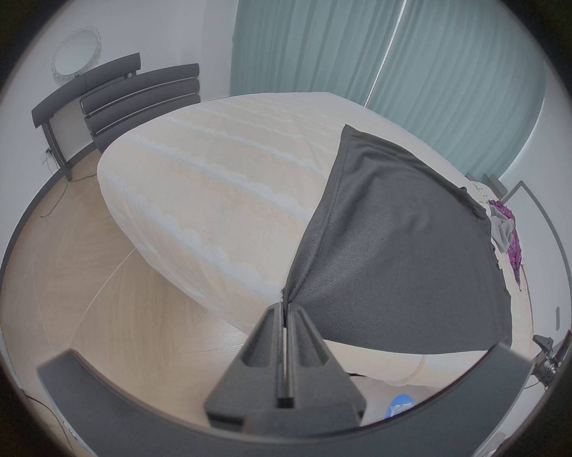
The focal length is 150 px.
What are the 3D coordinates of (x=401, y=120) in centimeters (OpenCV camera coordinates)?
(107.5, -100.4, 103.0)

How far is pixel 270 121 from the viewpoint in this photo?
273 millimetres

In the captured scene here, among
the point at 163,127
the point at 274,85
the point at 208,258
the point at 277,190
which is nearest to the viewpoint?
the point at 208,258

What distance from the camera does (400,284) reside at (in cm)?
11.8

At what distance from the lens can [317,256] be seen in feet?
0.39

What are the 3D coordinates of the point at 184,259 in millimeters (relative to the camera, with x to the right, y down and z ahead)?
(-94, 29, 125)

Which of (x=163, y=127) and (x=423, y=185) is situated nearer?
(x=163, y=127)

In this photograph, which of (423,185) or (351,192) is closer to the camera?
(351,192)

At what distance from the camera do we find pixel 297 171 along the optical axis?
18.0cm

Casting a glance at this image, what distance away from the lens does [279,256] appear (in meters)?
0.12

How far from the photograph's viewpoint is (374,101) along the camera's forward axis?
3.413 feet

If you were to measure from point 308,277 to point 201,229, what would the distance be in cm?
9.5

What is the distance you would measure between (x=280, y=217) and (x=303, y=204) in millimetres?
30

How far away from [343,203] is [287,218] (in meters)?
0.06

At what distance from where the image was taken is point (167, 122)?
0.683 feet

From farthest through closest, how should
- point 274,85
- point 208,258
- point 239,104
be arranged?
1. point 274,85
2. point 239,104
3. point 208,258

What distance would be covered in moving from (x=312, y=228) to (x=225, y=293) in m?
0.09

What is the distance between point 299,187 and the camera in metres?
0.16

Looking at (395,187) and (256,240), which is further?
(395,187)

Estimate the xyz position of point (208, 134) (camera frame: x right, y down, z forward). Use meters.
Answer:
(-0.121, -0.147, 0.202)

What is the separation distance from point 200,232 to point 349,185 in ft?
0.54

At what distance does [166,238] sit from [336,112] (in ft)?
2.07

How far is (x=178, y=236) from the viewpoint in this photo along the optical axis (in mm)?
119
